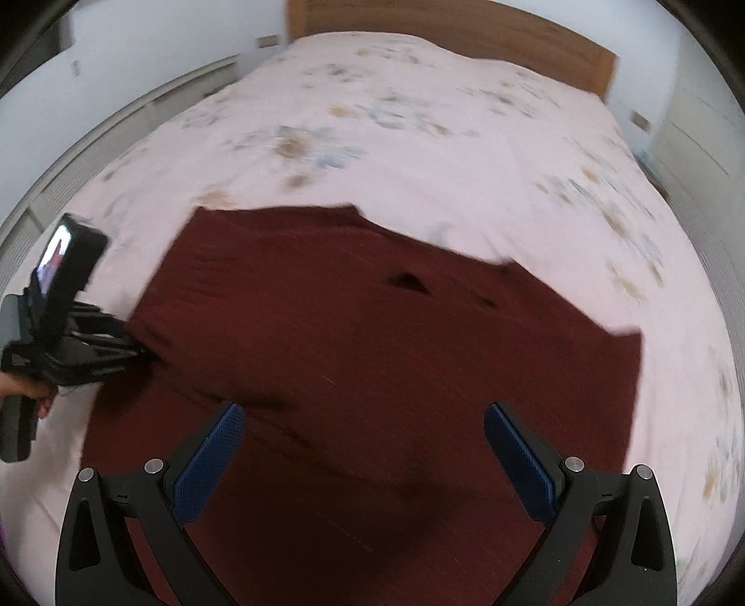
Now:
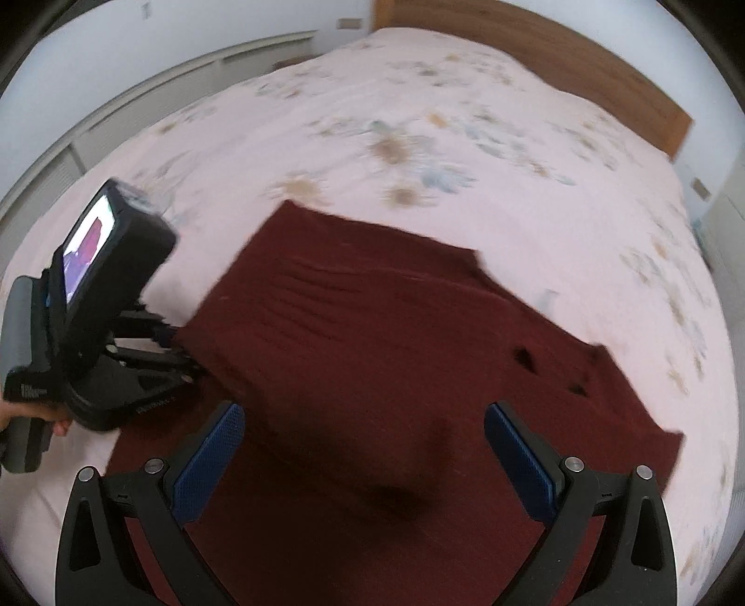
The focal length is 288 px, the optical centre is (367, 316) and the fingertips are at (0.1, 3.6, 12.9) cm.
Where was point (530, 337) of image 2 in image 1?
[415, 264]
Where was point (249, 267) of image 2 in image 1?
[172, 264]
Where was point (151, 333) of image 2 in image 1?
[107, 329]
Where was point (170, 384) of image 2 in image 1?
[119, 355]
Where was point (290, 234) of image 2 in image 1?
[198, 231]
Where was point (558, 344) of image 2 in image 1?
[454, 266]
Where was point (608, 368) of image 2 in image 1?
[525, 281]
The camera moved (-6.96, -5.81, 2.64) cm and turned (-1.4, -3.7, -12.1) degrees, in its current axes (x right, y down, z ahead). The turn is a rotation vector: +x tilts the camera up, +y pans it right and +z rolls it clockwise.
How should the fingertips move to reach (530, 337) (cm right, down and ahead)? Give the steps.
In image 1: (415, 264)
Lens distortion: too large to triangulate
Depth ≈ 21.7 cm
Right of the camera ≈ 13.9 cm
Down from the camera ≈ 1.8 cm
From the fingertips = (right, down, depth) - fingertips = (13.9, 1.8, 21.7) - (0.1, 3.6, 12.9) = (13.8, -1.8, 8.8) cm
Would the fingertips close on that exact spot? no
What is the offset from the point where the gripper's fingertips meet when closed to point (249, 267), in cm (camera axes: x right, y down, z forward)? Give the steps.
In image 1: (172, 264)
Lens distortion: too large to triangulate
Depth ≈ 21.6 cm
Right of the camera ≈ -9.5 cm
Down from the camera ≈ -3.9 cm
From the fingertips = (right, down, depth) - fingertips = (-9.5, -3.9, 21.6) - (0.1, 3.6, 12.9) = (-9.6, -7.5, 8.7) cm
Would the fingertips close on that exact spot? no
